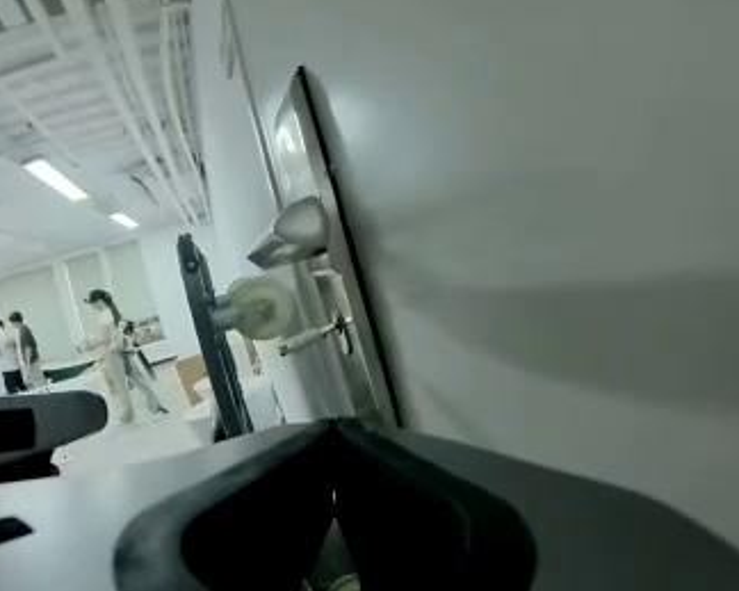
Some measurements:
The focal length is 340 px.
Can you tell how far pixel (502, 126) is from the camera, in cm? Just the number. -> 10
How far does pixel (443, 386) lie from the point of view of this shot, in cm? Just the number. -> 19
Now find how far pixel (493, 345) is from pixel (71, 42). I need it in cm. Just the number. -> 209
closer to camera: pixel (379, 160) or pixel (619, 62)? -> pixel (619, 62)
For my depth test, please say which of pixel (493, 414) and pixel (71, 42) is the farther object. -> pixel (71, 42)
